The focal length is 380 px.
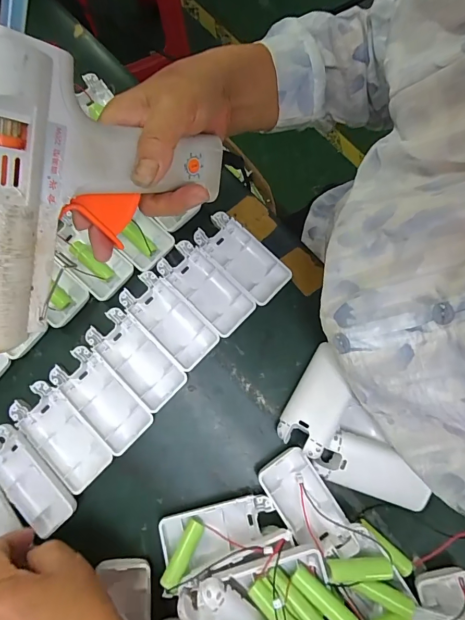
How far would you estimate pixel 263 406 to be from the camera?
0.35 meters

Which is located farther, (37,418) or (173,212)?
(37,418)

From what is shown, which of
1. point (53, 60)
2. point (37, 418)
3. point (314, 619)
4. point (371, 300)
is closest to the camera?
point (53, 60)

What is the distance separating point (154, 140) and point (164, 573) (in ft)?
1.05

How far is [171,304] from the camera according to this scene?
0.35m

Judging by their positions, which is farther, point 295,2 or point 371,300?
point 295,2

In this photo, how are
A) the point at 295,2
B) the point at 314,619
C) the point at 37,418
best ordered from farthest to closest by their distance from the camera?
the point at 295,2 → the point at 37,418 → the point at 314,619

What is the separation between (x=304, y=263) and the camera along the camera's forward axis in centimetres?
37.2

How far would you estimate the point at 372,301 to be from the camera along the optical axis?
0.848ft

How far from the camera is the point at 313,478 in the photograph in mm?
343

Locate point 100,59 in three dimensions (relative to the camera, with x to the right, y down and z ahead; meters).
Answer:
(-0.141, -0.269, 0.372)

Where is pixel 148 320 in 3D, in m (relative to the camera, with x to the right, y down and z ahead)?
(-0.080, 0.008, 0.349)

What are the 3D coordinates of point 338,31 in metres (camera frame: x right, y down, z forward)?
(0.086, -0.233, 0.304)

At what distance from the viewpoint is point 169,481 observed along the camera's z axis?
1.101 ft

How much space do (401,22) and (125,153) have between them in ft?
0.68

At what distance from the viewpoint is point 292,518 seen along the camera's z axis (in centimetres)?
33.9

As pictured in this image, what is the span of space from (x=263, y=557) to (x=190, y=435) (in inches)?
4.13

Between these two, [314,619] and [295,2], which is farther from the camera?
[295,2]

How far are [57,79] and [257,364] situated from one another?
0.883 ft

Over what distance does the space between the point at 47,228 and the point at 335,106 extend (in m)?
0.27

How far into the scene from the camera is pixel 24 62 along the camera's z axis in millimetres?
163

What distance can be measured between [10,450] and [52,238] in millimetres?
218

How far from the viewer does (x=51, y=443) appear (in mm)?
326
